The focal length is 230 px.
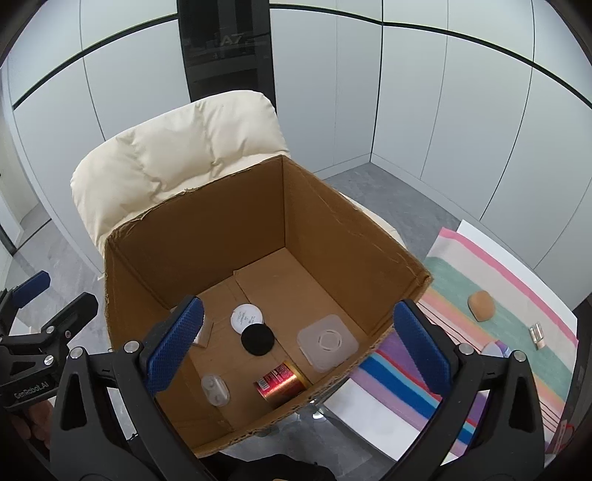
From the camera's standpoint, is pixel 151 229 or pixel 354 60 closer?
pixel 151 229

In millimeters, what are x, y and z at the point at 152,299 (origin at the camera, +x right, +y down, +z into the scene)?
(-246, 113, 320)

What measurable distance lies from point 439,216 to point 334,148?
75.9 cm

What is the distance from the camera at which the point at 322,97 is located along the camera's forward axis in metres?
1.028

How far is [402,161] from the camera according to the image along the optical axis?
132.6 cm

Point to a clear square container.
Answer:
(328, 342)

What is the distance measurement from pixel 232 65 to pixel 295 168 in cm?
73.0

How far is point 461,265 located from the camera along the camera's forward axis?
15.26 inches

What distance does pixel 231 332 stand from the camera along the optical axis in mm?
357

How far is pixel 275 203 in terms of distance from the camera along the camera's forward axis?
0.393 metres

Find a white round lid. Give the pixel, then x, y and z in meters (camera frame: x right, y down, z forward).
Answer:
(246, 317), at (-0.084, 0.142, 0.357)

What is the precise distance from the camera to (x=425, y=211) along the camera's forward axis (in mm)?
1192

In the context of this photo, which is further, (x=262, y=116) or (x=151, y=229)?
(x=262, y=116)

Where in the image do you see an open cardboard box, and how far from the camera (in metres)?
[340,222], 0.294 metres

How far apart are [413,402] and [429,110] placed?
4.342 feet

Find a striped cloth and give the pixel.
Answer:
(518, 296)

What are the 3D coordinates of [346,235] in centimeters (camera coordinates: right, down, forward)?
(6.6, 0.3, 29.5)

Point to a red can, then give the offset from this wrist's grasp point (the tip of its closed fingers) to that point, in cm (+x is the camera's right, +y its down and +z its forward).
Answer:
[281,381], offset (-2.1, 16.3, 12.9)

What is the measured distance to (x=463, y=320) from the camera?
306 mm

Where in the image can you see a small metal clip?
(537,335)

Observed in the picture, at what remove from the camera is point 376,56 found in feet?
3.278

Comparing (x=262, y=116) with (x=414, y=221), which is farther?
(x=414, y=221)

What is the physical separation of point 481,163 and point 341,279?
3.635ft
